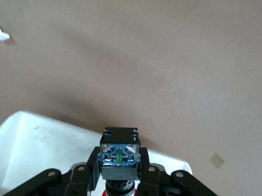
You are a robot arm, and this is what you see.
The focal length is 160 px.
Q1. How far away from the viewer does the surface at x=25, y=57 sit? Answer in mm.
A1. 378

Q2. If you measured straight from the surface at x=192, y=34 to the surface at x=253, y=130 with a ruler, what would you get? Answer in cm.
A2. 25.7

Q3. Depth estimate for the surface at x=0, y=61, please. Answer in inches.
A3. 15.0

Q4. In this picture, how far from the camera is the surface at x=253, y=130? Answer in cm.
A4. 35.4

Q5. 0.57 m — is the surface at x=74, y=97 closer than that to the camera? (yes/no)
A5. Yes.

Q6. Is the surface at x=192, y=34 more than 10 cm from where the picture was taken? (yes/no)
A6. Yes.

